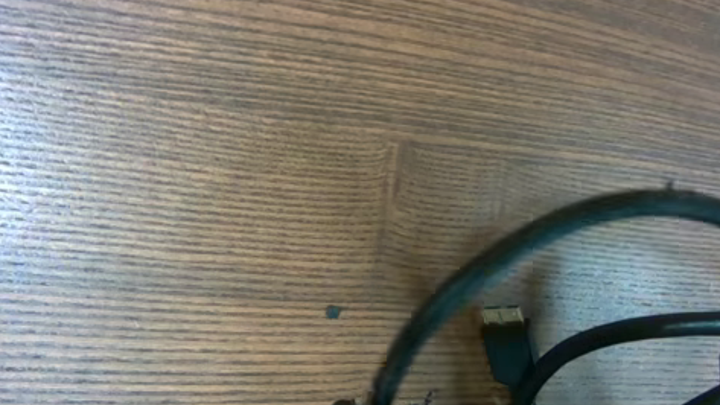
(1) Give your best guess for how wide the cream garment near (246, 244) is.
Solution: The camera can't see the cream garment from here.
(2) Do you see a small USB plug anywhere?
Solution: Yes
